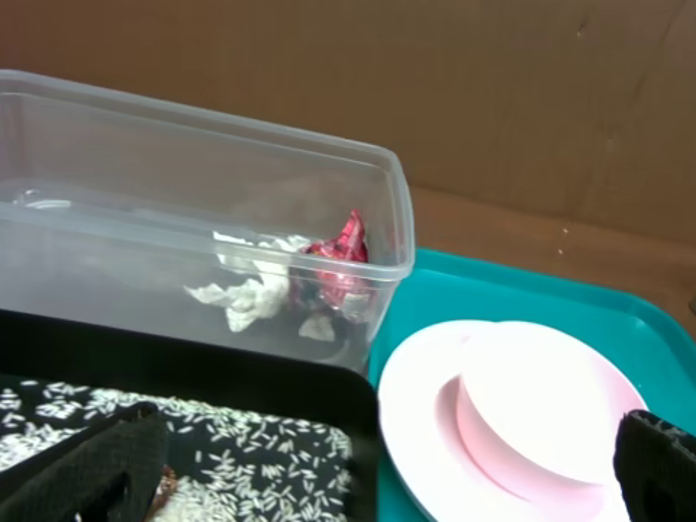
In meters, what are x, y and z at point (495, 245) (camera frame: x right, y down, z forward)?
(0.169, -0.018, 0.527)

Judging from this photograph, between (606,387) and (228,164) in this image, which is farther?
(228,164)

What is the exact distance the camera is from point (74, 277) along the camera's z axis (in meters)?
0.282

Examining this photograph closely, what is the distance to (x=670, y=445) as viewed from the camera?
7.3cm

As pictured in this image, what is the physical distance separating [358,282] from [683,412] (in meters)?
0.300

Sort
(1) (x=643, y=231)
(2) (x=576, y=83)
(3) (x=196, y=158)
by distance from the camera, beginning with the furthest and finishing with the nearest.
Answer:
(1) (x=643, y=231) > (2) (x=576, y=83) > (3) (x=196, y=158)

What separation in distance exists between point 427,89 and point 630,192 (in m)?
0.313

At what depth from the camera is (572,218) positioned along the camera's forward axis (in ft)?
2.072

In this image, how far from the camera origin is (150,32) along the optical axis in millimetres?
552

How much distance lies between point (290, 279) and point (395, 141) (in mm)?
382

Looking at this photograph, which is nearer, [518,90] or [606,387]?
[606,387]

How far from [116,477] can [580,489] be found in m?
0.240

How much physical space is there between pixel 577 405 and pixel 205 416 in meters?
0.223

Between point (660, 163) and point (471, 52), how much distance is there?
29.4 cm

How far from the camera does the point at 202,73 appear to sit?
0.571 meters

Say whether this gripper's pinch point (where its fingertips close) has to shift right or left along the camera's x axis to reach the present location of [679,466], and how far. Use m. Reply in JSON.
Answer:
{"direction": "right", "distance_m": 0.045}

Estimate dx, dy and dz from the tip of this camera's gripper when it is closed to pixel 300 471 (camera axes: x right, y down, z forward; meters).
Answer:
(-0.033, 0.080, 0.163)

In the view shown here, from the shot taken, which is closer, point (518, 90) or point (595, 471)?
point (595, 471)

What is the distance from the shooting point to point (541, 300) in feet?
1.449

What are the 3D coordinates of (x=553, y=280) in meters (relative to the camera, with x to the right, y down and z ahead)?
(0.204, 0.019, 0.449)

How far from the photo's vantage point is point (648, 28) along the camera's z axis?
1.636ft

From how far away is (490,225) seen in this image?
56.8 cm

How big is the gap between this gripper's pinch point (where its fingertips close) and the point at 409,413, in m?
0.200

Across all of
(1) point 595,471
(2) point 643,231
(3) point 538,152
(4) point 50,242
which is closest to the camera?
(1) point 595,471

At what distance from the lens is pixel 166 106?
0.381m

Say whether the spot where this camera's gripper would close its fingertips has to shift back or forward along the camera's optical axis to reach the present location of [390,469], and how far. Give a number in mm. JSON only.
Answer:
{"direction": "forward", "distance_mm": 171}

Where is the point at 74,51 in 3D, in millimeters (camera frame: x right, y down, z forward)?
(-313, -242, 572)
